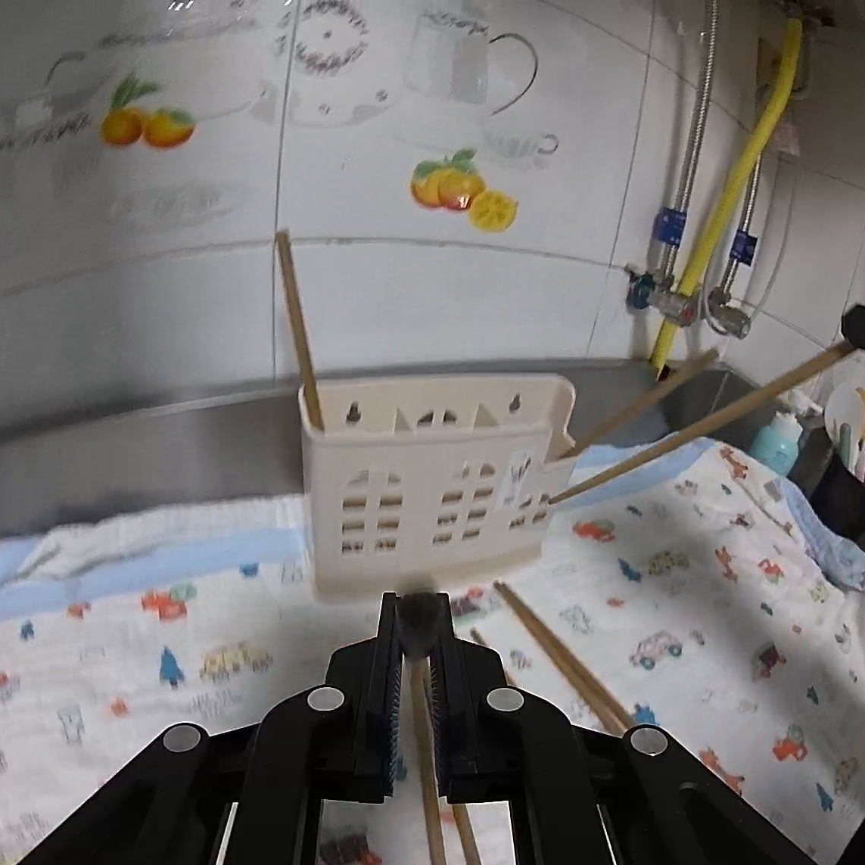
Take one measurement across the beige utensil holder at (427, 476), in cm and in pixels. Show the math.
True size ≈ 15.4 cm
Edges: (435, 376), (450, 584)
Apparent size = √((450 - 435)² + (584 - 376)²) = 209 px
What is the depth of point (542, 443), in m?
0.291
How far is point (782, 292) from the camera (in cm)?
47.6
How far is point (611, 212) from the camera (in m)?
0.375
